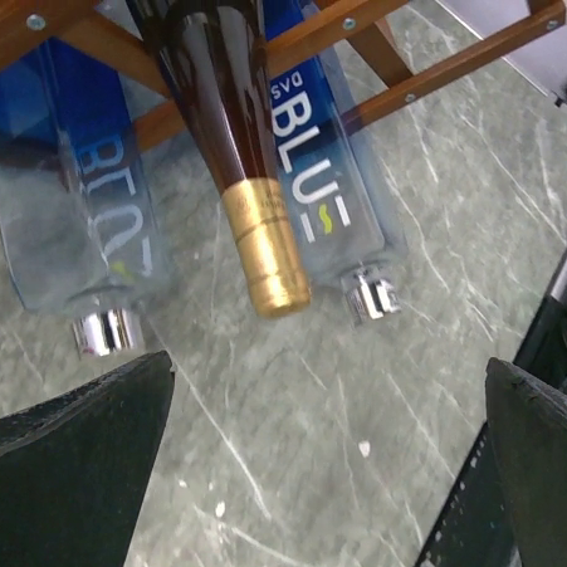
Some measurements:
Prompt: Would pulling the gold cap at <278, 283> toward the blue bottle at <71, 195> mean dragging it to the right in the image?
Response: No

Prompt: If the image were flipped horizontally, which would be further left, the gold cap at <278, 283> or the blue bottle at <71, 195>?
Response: The gold cap

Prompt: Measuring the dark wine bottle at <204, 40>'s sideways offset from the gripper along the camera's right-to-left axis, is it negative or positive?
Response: Positive

